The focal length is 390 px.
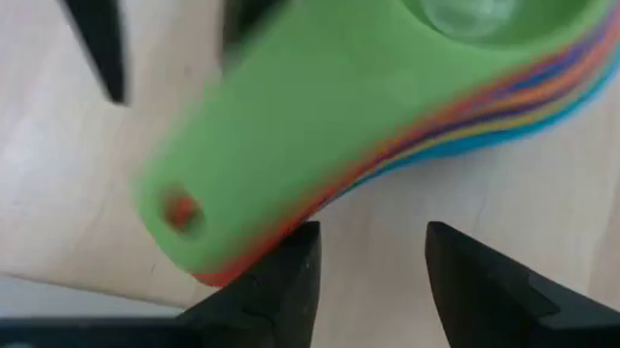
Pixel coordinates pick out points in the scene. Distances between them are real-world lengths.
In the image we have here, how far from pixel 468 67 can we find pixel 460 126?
1.7 centimetres

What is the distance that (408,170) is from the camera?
5.79 inches

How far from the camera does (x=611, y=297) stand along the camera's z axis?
0.132 meters

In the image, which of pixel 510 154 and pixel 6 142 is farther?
pixel 6 142

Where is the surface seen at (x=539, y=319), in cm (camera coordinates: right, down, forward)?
(3.5, 2.2, 5.7)

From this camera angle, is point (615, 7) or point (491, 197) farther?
point (491, 197)

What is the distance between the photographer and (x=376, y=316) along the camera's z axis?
0.140 metres

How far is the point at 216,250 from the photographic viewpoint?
0.090 m

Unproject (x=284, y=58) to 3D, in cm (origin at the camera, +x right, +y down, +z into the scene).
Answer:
(-0.5, -2.5, 8.6)

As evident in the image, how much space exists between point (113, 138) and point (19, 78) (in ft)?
0.162

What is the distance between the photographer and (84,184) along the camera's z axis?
0.527 ft

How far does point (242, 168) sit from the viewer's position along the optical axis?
0.286 feet

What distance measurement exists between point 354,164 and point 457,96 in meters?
0.026

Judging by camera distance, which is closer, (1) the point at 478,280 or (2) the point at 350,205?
(1) the point at 478,280

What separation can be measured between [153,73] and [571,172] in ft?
0.555

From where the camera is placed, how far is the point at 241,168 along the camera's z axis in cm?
8.7

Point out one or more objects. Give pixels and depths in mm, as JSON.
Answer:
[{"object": "nested measuring cups", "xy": [457, 65], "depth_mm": 79}]

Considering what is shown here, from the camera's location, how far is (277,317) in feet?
0.210
